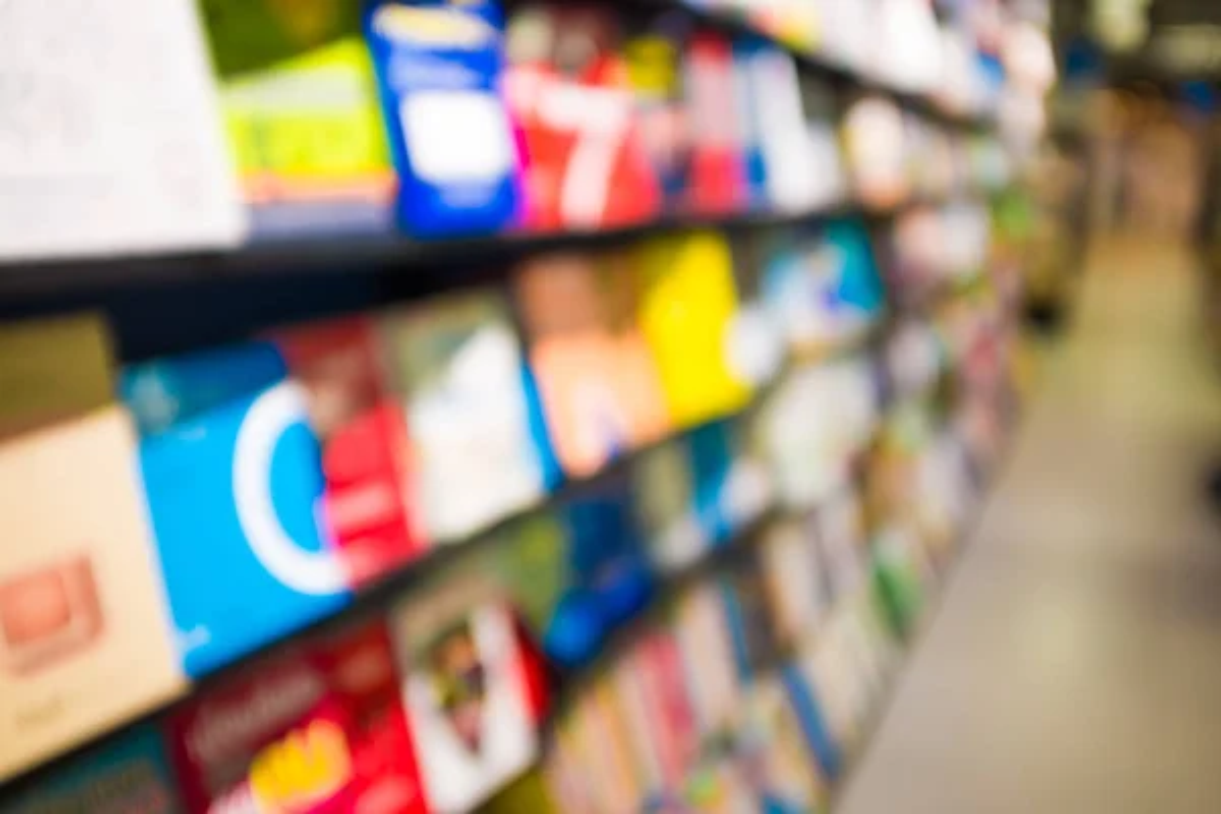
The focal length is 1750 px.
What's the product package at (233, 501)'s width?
0.14 m.

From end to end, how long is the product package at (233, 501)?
0.24 m.

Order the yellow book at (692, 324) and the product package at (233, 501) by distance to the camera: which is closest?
The product package.

